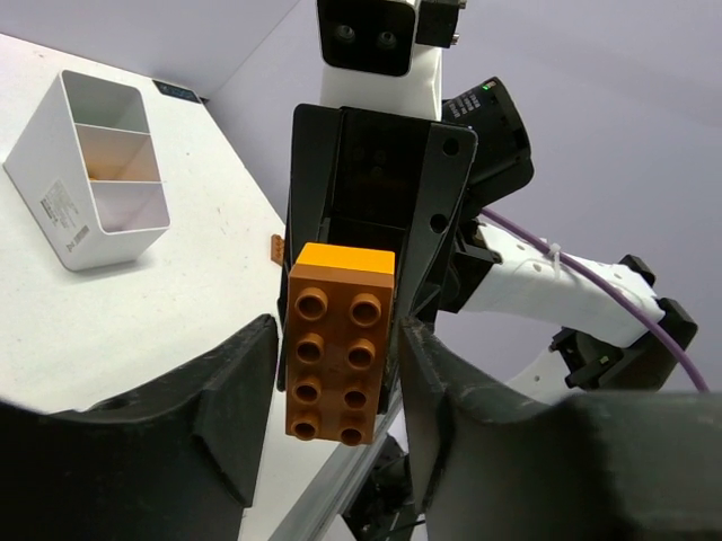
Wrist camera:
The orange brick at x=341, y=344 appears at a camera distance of 0.140m.
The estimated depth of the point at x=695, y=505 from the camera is 0.029m.
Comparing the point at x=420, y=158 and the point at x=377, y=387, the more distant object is the point at x=420, y=158.
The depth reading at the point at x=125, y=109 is 0.499m.
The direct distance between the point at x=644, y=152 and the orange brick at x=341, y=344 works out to 0.757m.
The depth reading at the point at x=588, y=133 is 0.719m.
